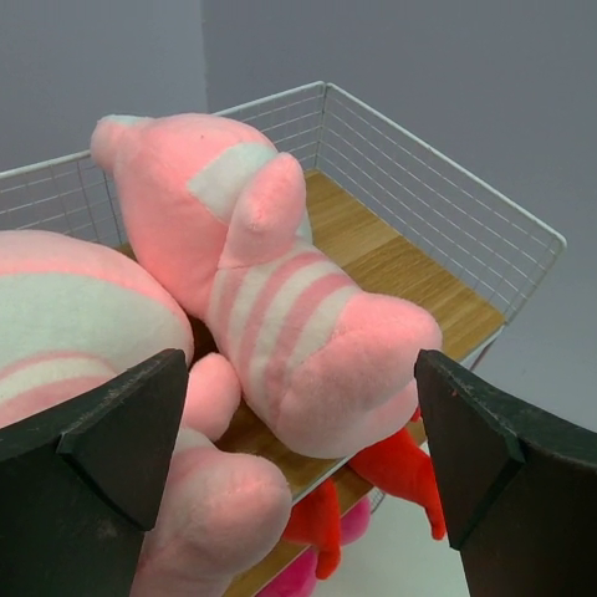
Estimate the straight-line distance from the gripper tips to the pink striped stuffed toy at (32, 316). 0.093 m
